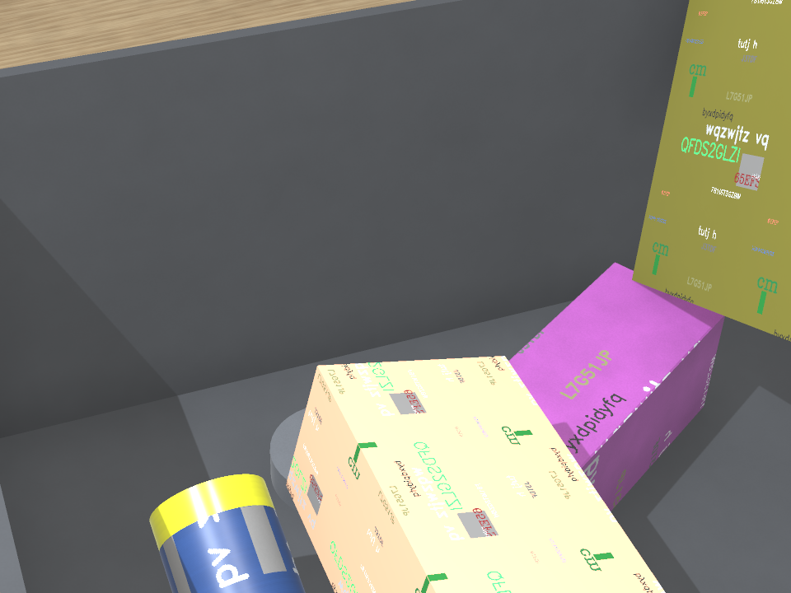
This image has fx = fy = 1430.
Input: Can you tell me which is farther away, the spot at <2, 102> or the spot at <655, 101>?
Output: The spot at <655, 101>
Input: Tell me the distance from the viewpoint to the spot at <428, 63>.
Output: 0.714 m
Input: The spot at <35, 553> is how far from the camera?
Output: 0.704 m
